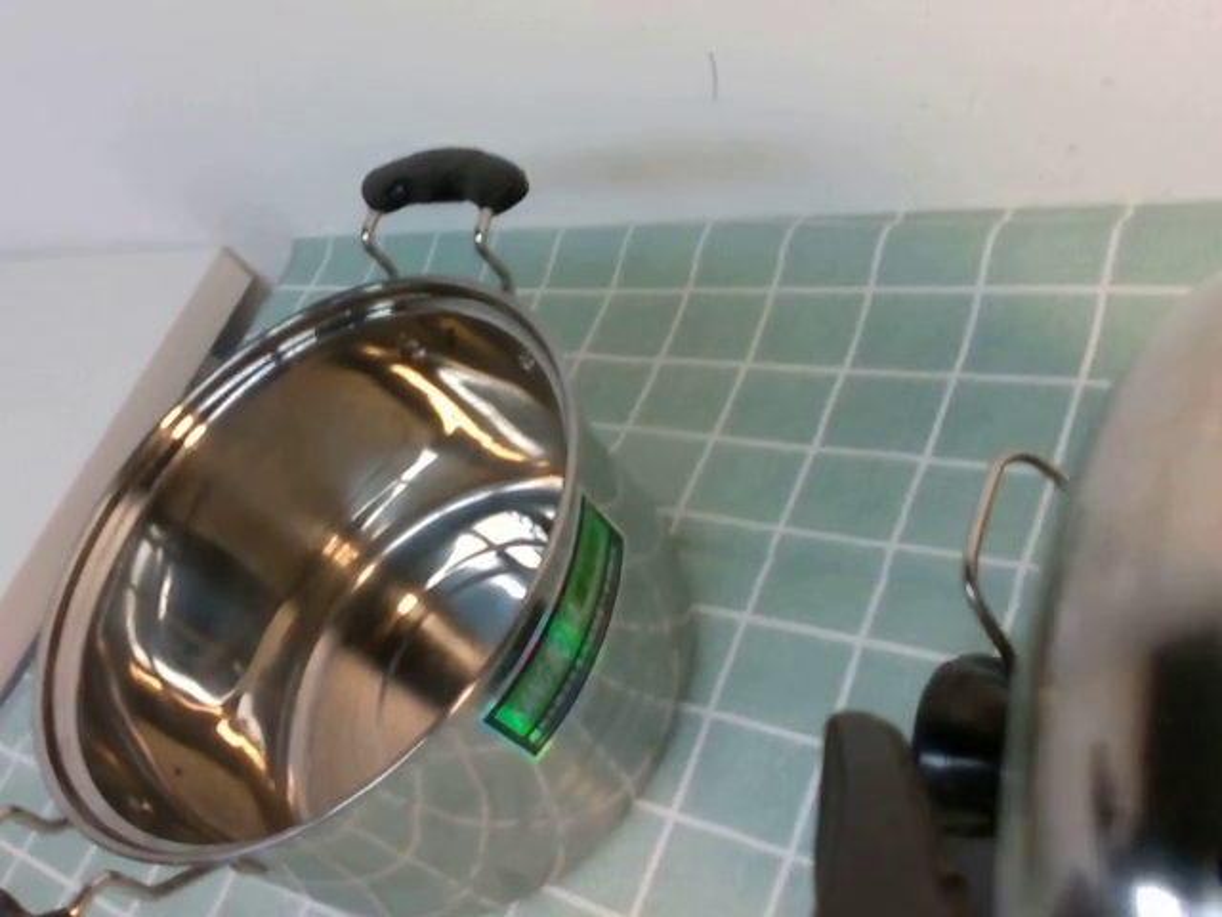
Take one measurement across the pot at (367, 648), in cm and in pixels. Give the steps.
True span ≈ 22.9 cm
Edge pixels: (88, 529), (665, 535)
Span in pixels = √((665 - 88)² + (535 - 529)²) = 577 px
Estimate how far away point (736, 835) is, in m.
0.422
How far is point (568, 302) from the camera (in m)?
0.617
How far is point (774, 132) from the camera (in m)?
0.520
